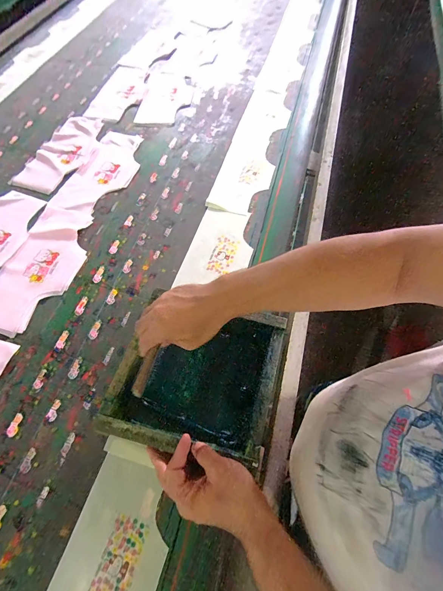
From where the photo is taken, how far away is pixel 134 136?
845mm

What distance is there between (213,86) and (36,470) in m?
1.137

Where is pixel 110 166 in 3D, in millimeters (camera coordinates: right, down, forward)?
(-299, -348, 788)

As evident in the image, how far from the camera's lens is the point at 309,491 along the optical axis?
35.0 cm

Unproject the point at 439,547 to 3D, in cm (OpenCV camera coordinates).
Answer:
(16.2, 18.8, 21.8)

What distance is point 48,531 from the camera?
1.389ft

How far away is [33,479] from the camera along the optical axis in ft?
1.473

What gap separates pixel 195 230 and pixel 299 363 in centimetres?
37.1

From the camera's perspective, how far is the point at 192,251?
2.144 feet

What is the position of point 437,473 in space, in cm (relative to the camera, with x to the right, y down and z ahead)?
(18.2, 15.1, 24.7)

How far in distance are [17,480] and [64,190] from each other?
642mm

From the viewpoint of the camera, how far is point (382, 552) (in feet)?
0.827

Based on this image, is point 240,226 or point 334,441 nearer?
point 334,441

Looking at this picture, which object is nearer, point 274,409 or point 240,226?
point 274,409

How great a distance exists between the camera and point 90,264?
63.9 cm

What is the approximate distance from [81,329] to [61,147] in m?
0.580

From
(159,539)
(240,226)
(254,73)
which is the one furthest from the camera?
(254,73)

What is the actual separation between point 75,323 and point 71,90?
906 millimetres

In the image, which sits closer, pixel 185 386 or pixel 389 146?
pixel 185 386

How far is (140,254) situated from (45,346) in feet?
0.853

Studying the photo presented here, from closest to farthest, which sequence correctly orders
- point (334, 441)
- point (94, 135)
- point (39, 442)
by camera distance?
point (334, 441) → point (39, 442) → point (94, 135)

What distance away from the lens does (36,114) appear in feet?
3.110

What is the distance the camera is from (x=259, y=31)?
49.27 inches
